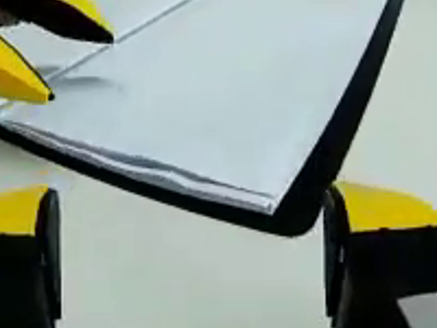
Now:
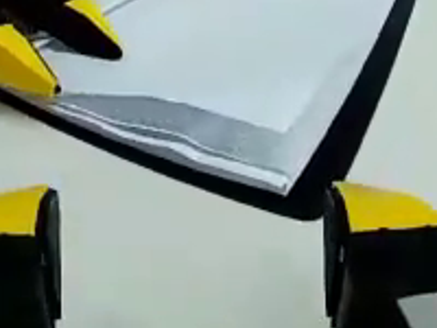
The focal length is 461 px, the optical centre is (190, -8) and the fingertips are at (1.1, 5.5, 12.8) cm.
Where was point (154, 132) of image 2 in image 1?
[146, 161]
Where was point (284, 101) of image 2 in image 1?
[270, 130]
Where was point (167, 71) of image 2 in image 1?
[158, 108]
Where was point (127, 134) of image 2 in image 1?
[122, 165]
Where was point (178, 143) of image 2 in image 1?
[169, 171]
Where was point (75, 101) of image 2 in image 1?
[70, 135]
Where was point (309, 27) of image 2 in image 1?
[292, 59]
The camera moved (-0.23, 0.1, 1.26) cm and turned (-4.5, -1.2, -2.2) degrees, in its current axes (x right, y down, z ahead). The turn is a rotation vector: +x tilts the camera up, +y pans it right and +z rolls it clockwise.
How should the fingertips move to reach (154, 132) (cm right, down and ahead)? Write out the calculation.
Match in image 1: (146, 161)
Lens distortion: too large to triangulate
Depth ≈ 20.1 cm
Right of the camera ≈ -1.6 cm
Down from the camera ≈ 6.3 cm
Offset = (right, down, depth) - fingertips = (-1.6, 6.3, 20.1) - (1.1, 5.5, 12.8) = (-2.7, 0.8, 7.3) cm
Between the fingers? no
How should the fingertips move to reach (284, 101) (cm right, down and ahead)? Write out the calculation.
Match in image 1: (270, 130)
Lens distortion: small
With the camera's turn undone = (270, 130) rotated by (4.5, 1.2, 2.2) degrees = (274, 95)
Shift in x = 274 - 284 = -10 px
Pixels from centre = 274 - 190 = 84 px
Depth = (focal length * move right - pixels from centre * move ahead) / shift = (461 * (-0.23) - 84 * 1.26) / (-10) = (-106.03 - 105.84) / (-10) = -211.87 / (-10) = 21.2 cm
Right of the camera ≈ 4.5 cm
Down from the camera ≈ 5.2 cm
Offset = (right, down, depth) - fingertips = (4.5, 5.2, 21.2) - (1.1, 5.5, 12.8) = (3.4, -0.3, 8.4) cm
Between the fingers? no
